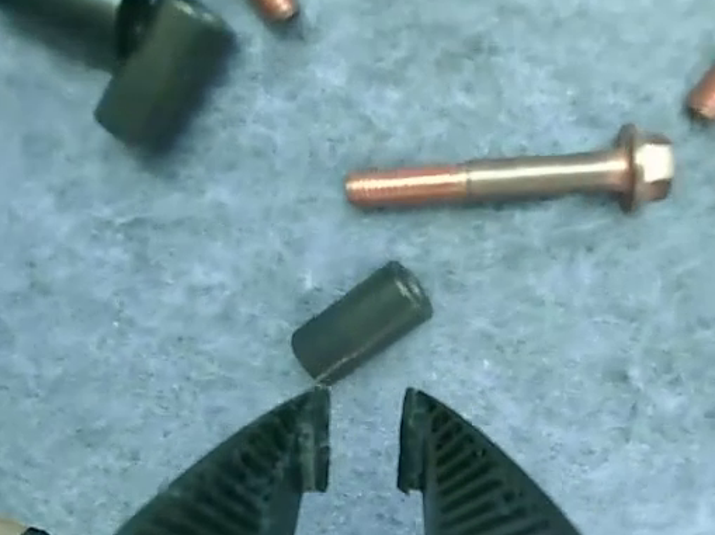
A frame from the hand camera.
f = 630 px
| the spot at pixel (x=635, y=348) depth from viewpoint | 168 mm. |
| the black sleeve at (x=363, y=322) depth value | 157 mm. |
| range to the spot at pixel (x=364, y=347) | 160 mm. |
| depth at the spot at pixel (x=630, y=320) | 165 mm. |
| the spot at pixel (x=630, y=320) → the black sleeve at (x=363, y=322) length | 71 mm. |
| deeper object, the spot at pixel (x=145, y=225) vs the spot at pixel (x=113, y=471) | The spot at pixel (x=113, y=471). |
